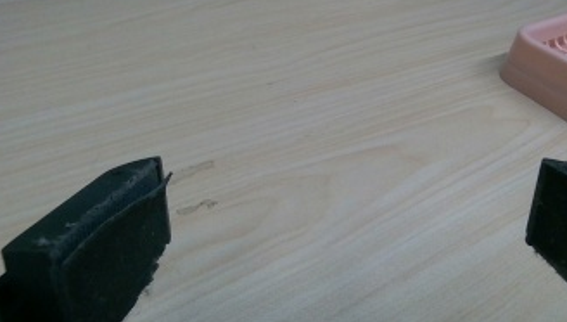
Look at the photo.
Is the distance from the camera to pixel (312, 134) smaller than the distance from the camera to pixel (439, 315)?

no

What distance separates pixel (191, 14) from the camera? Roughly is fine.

Maybe 342 millimeters.

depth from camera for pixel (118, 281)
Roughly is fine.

It's roughly 74 millimeters from the lens.

